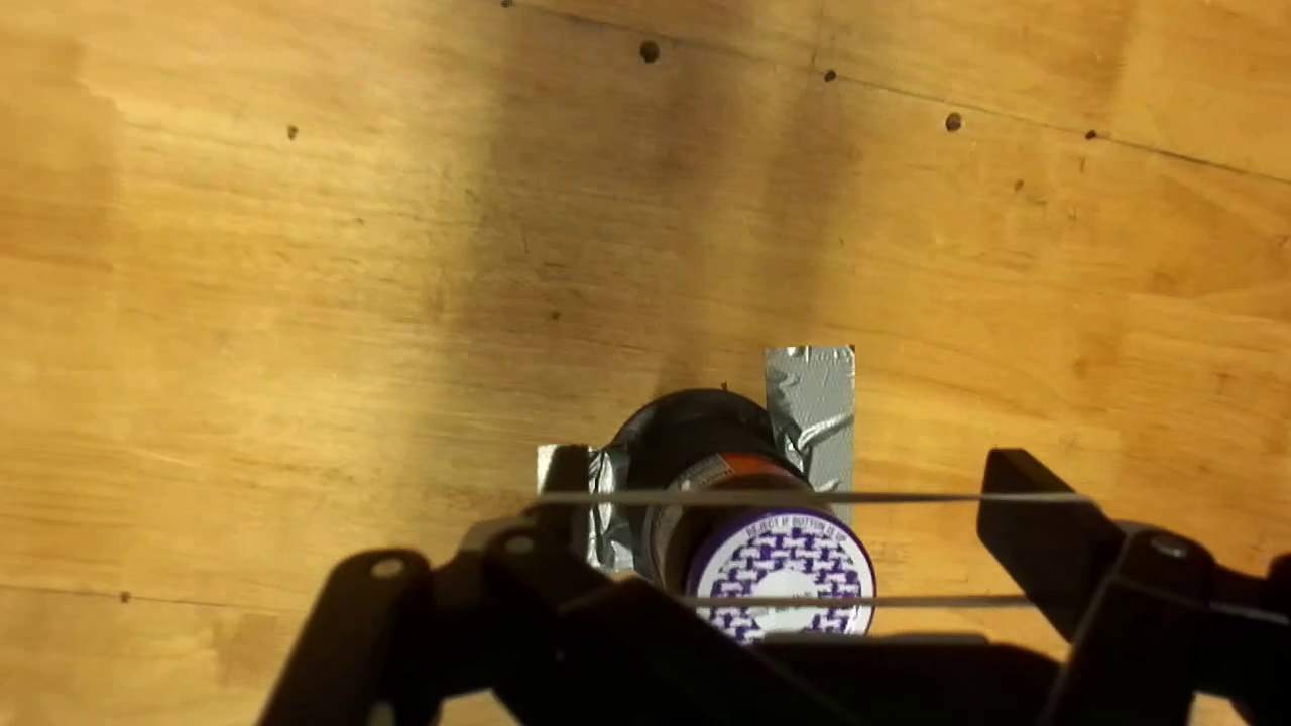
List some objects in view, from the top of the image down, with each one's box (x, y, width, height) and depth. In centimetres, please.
1. silver duct tape strip: [765, 346, 90, 146]; 38.0 cm
2. black round holder: [611, 389, 199, 205]; 34.1 cm
3. jar with purple lid: [613, 390, 262, 252]; 33.6 cm
4. silver duct tape strip: [537, 445, 98, 129]; 36.9 cm

